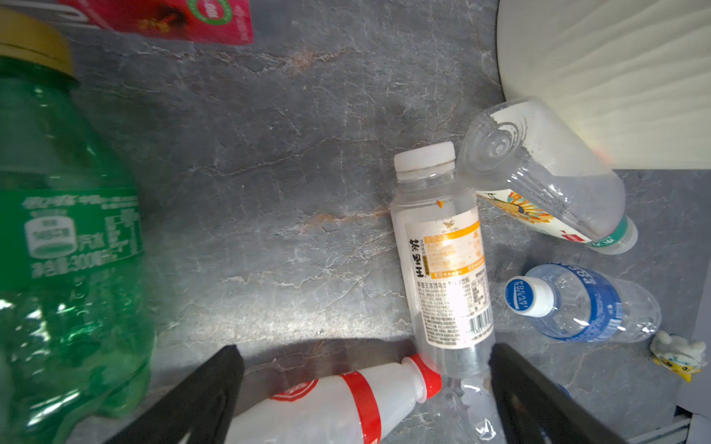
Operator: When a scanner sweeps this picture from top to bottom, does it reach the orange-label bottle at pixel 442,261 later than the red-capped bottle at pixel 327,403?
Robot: no
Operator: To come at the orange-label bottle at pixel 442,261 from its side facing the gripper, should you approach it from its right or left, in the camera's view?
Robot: left
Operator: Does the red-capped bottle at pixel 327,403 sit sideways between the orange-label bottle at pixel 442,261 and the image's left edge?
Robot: yes
